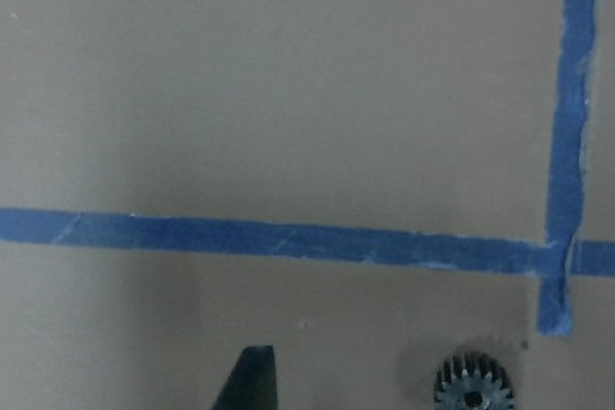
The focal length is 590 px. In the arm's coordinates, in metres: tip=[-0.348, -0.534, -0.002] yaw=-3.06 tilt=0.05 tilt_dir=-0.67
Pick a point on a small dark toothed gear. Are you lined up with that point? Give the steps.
Small dark toothed gear: at (474, 396)
Spot straight below the gripper: (441, 345)
Offset right in the picture ≈ 0.008 m
Offset up in the picture ≈ -0.012 m
Picture right, in the arm's axes = (cos(yaw), sin(yaw)) = (cos(-3.06), sin(-3.06)) = (-0.997, -0.082)
Picture up, in the arm's axes = (-sin(yaw), cos(yaw)) = (0.082, -0.997)
Move = offset right × picture right + offset up × picture up = 0.008 × (-0.997, -0.082) + (-0.012) × (0.082, -0.997) = (-0.009, 0.011) m
Target = tip + move = (-0.348, -0.534) + (-0.009, 0.011) = (-0.357, -0.523) m
Distance to move = √((-0.009)² + 0.011²) = 0.014 m
Lined up (within 0.02 m)? 0.014 < 0.02, so yes
